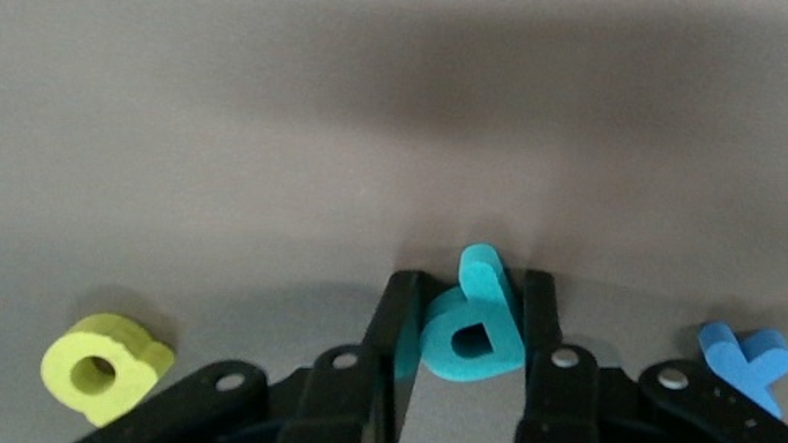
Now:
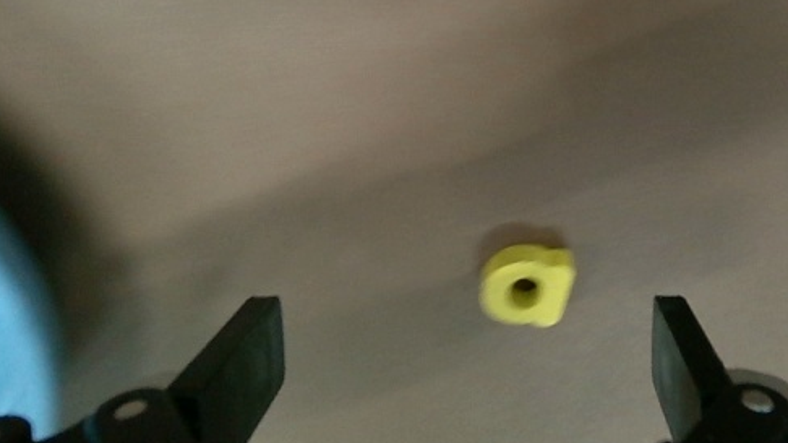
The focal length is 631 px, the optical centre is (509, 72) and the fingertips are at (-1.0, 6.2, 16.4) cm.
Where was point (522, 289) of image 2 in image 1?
[100, 368]
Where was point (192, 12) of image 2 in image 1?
out of view
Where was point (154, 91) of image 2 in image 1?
out of view
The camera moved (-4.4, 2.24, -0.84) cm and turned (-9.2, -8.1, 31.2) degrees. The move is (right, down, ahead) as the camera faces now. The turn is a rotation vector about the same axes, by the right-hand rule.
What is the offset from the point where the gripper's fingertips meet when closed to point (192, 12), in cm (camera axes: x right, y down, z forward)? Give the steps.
Same point in image 1: out of view, so can't triangulate
Depth by eye ≈ 15.3 cm
Right of the camera = (x - centre x) × depth / focal length = (192 - 509) × 15.3 / 631 = -7.7 cm
Down from the camera = (y - centre y) × depth / focal length = (12 - 72) × 15.3 / 631 = -1.5 cm
From the fingertips = (right, down, depth) - fingertips = (-7.7, -1.5, 15.3) - (-1.0, 6.2, 16.4) = (-6.7, -7.7, -1.1) cm
Between the fingers? no
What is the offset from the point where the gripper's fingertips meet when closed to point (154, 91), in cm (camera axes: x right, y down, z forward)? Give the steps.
Same point in image 1: out of view, so can't triangulate
Depth by eye ≈ 16.0 cm
Right of the camera = (x - centre x) × depth / focal length = (154 - 509) × 16.0 / 631 = -9.0 cm
Down from the camera = (y - centre y) × depth / focal length = (91 - 72) × 16.0 / 631 = 0.5 cm
From the fingertips = (right, down, depth) - fingertips = (-9.0, 0.5, 16.0) - (-1.0, 6.2, 16.4) = (-8.0, -5.7, -0.4) cm
Between the fingers? no
